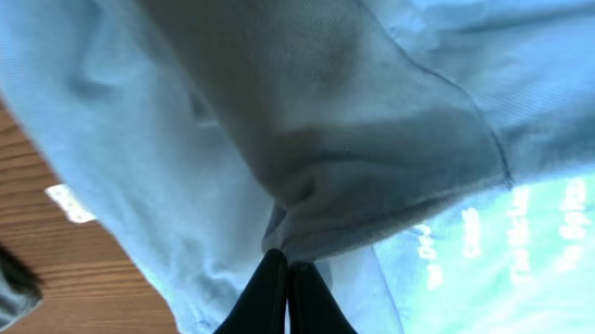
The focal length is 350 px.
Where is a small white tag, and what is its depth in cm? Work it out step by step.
Location: (59, 193)
Edges: (52, 186), (85, 221)
Span in the image = √((85 - 52)² + (221 - 186)²) = 48 px
Actual span ≈ 2.6 cm
Distance = focal length × actual span / span in the image = 350 × 2.6 / 48 = 19.0 cm
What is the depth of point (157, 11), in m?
0.12
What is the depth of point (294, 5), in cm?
11.6
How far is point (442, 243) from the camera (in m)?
0.16
